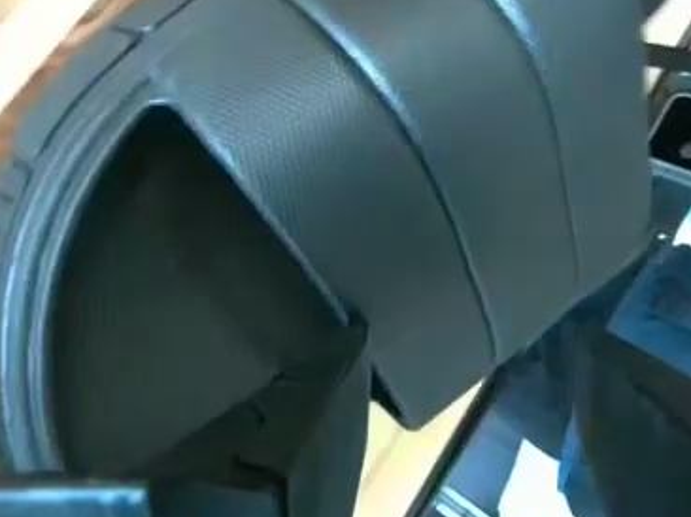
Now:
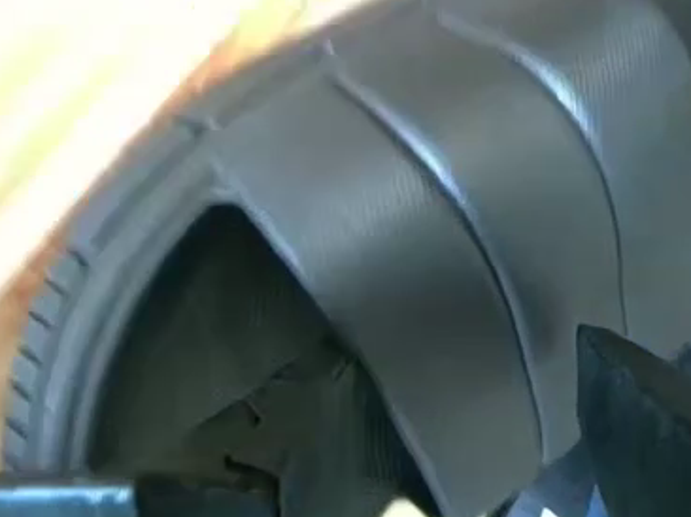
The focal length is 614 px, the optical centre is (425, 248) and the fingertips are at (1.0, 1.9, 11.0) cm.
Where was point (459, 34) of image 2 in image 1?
out of view
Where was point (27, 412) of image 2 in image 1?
out of view
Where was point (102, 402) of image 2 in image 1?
[58, 303]
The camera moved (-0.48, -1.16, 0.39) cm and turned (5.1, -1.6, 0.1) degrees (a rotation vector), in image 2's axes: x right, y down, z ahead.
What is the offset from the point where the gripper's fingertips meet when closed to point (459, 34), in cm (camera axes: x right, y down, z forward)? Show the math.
Match in image 1: out of view, so can't triangulate
Depth by eye: about 11.9 cm
Right of the camera = (x - centre x) * depth / focal length = (459 - 425) * 11.9 / 614 = 0.7 cm
Down from the camera = (y - centre y) * depth / focal length = (34 - 248) * 11.9 / 614 = -4.1 cm
Offset = (right, down, depth) - fingertips = (0.7, -4.1, 11.9) - (1.0, 1.9, 11.0) = (-0.3, -6.0, 0.9) cm
Would the fingertips close on that exact spot? no
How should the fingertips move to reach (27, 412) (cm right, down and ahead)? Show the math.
Match in image 1: out of view, so can't triangulate
Depth by eye: about 9.9 cm
Right of the camera = (x - centre x) * depth / focal length = (27 - 425) * 9.9 / 614 = -6.4 cm
Down from the camera = (y - centre y) * depth / focal length = (412 - 248) * 9.9 / 614 = 2.6 cm
Offset = (right, down, depth) - fingertips = (-6.4, 2.6, 9.9) - (1.0, 1.9, 11.0) = (-7.4, 0.7, -1.1) cm
Would the fingertips close on that exact spot? no
